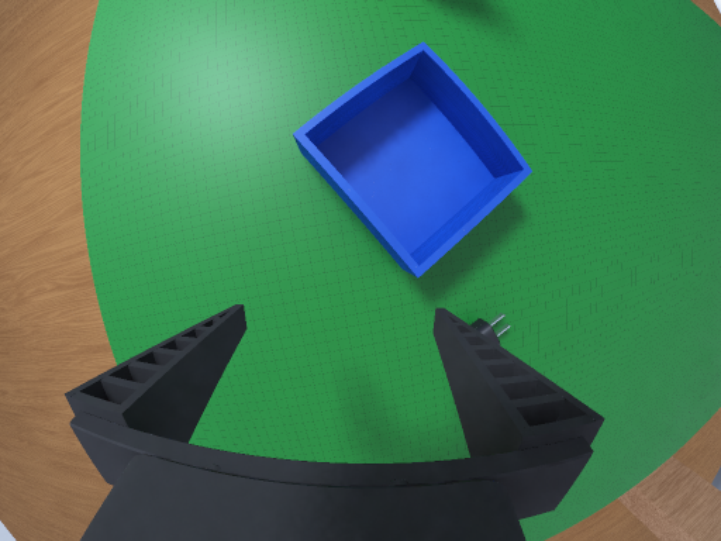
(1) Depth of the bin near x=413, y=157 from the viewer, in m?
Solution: It's about 0.247 metres away.
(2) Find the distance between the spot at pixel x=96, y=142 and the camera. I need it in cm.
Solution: I'd say 22.2 centimetres.
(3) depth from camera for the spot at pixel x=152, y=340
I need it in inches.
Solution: The depth is 9.8 inches.
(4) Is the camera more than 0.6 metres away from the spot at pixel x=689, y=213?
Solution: No.
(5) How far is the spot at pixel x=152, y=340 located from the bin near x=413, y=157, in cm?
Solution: It's about 28.6 centimetres.
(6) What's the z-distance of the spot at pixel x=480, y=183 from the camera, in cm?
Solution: Roughly 25.4 centimetres.
